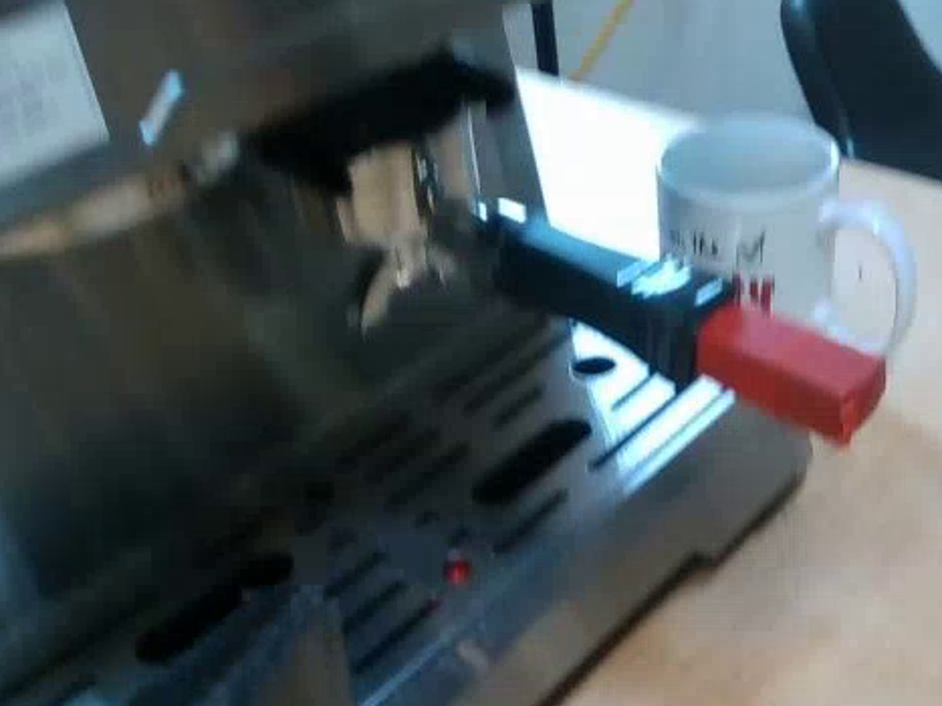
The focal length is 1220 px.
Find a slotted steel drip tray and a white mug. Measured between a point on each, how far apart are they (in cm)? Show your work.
Slotted steel drip tray: at (503, 509), depth ≈ 41.9 cm
White mug: at (755, 212), depth ≈ 51.1 cm
Offset in the image plane ≈ 15.0 cm
Depth offset = 51.1 − 41.9 = 9.2 cm
Total distance = √(offset in the image plane² + depth offset²) = √(15.0² + 9.2²) = 17.6 cm
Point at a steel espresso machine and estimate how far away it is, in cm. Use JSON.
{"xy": [257, 380], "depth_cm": 42.7}
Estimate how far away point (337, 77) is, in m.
0.274
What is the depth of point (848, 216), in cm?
52.0
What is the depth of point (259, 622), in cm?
10.4
